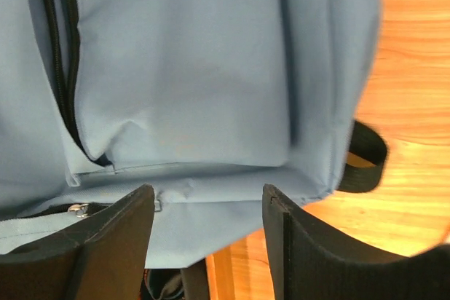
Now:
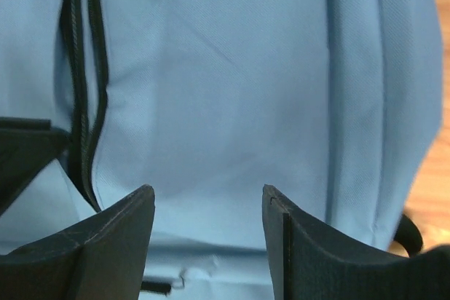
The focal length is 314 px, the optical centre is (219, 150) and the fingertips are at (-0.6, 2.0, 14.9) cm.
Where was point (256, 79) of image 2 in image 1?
out of view
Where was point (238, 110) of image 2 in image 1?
[200, 29]
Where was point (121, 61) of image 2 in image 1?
out of view
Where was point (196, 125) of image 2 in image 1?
[162, 48]
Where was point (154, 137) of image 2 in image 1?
[125, 64]
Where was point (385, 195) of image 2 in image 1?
[339, 87]
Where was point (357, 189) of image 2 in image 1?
[312, 87]
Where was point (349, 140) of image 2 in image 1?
[303, 44]
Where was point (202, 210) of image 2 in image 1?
[175, 126]
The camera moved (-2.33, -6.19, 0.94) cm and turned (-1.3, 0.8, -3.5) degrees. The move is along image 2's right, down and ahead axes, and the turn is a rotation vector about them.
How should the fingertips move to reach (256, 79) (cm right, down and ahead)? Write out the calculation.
Match in image 1: out of view, so can't triangulate
Depth by eye ≈ 19.9 cm
Right of the camera = (x − centre x) × depth / focal length = (256 − 219) × 19.9 / 314 = 2.3 cm
Down from the camera = (y − centre y) × depth / focal length = (79 − 150) × 19.9 / 314 = -4.5 cm
From the fingertips = (right, down, depth) − fingertips = (2.3, -4.5, 19.9) − (-0.6, 2.0, 14.9) = (2.9, -6.5, 5.0) cm
Is that point where the fingertips would close? no
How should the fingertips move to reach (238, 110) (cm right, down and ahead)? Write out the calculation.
Match in image 1: (200, 29)
Lens distortion: small
With the camera's turn undone = (200, 29) rotated by (1.3, -0.8, 3.5) degrees = (203, 20)
Disparity in y = 20 − 110 = -90 px
Pixels from centre = 20 − 150 = -130 px
Depth = (focal length × move down − pixels from centre × move ahead) / disparity = (314 × (-6.19) − (-130) × 0.94) / (-90) = (-1943.66 − (-122.2)) / (-90) = -1821.46 / (-90) = 20.2 cm
Right of the camera = (x − centre x) × depth / focal length = (238 − 219) × 20.2 / 314 = 1.2 cm
Down from the camera = (y − centre y) × depth / focal length = (110 − 150) × 20.2 / 314 = -2.6 cm
From the fingertips = (right, down, depth) − fingertips = (1.2, -2.6, 20.2) − (-0.6, 2.0, 14.9) = (1.8, -4.6, 5.3) cm
Is that point where the fingertips would close? no
